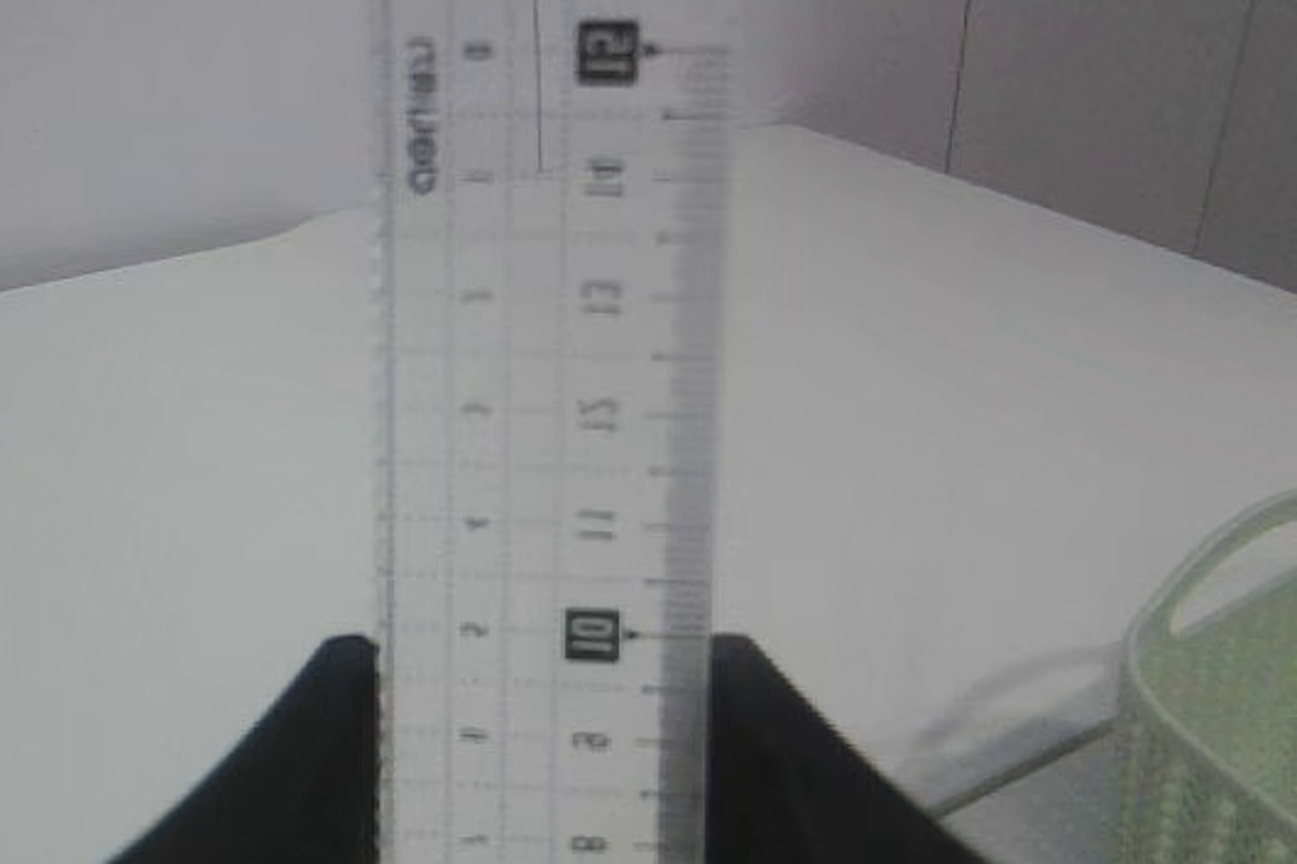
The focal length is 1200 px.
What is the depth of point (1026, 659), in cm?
39.5
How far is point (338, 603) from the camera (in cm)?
43.8
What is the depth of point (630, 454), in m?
0.11
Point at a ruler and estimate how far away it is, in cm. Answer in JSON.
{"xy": [549, 113], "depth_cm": 10.0}
